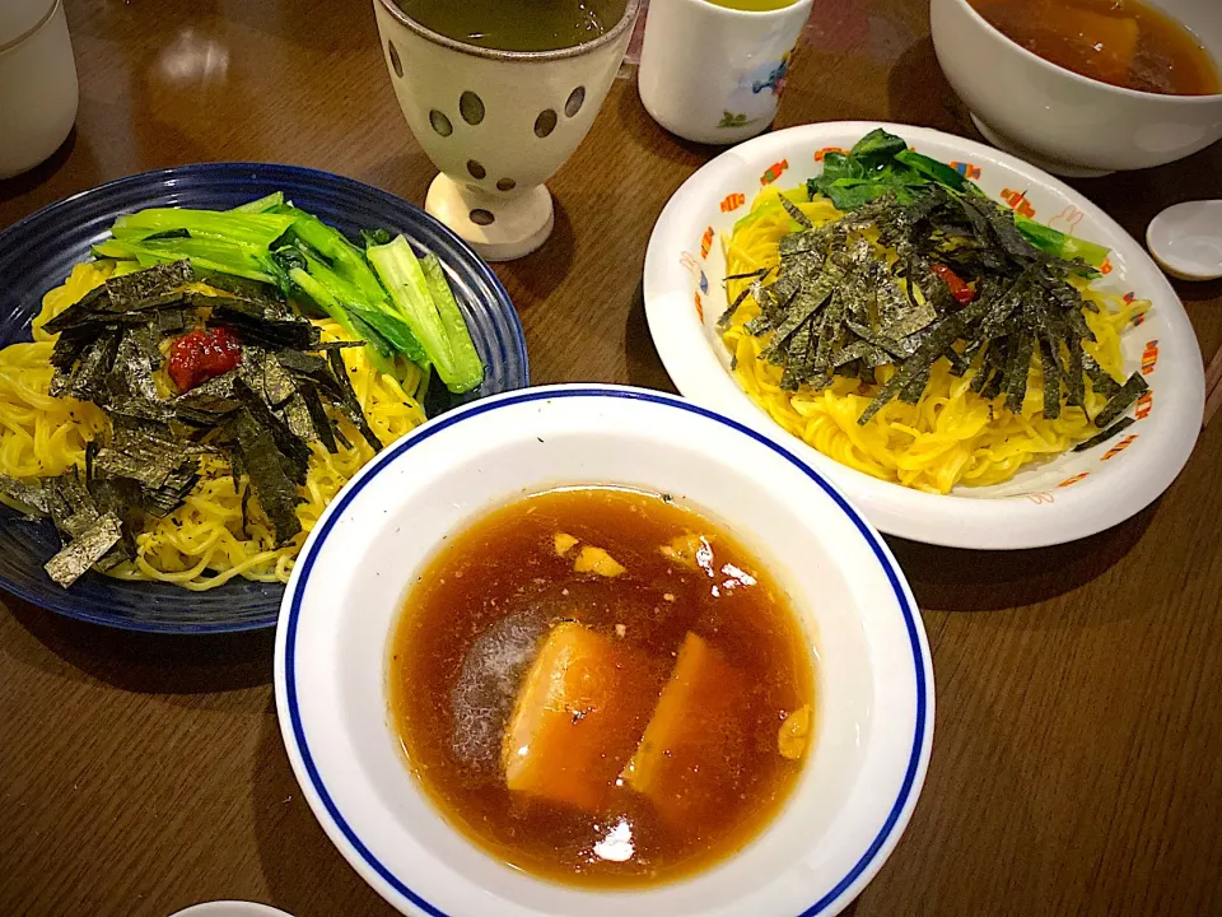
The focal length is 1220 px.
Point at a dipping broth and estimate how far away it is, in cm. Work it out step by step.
Location: (601, 687)
Opposite edges: (402, 618), (803, 759)
Size in the image = √((803 - 402)² + (759 - 618)²) = 425 px
Physical size ≈ 13.6 cm
Distance from the camera = focal length · physical size / size in the image = 1220 · 13.6 / 425 = 39.0 cm
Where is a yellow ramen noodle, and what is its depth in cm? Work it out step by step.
Location: (940, 410)
Opposite edges: (730, 326), (1081, 441)
Size in the image = √((1081 - 730)² + (441 - 326)²) = 369 px
Physical size ≈ 15.2 cm
Distance from the camera = focal length · physical size / size in the image = 1220 · 15.2 / 369 = 50.3 cm
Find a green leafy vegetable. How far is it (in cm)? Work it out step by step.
Location: (914, 178)
Opposite edges: (825, 158), (1105, 250)
Size in the image = √((1105 - 825)² + (250 - 158)²) = 295 px
Physical size ≈ 13.5 cm
Distance from the camera = focal length · physical size / size in the image = 1220 · 13.5 / 295 = 55.8 cm
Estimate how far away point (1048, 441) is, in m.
0.503
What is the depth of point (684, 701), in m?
0.391
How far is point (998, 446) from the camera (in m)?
0.499
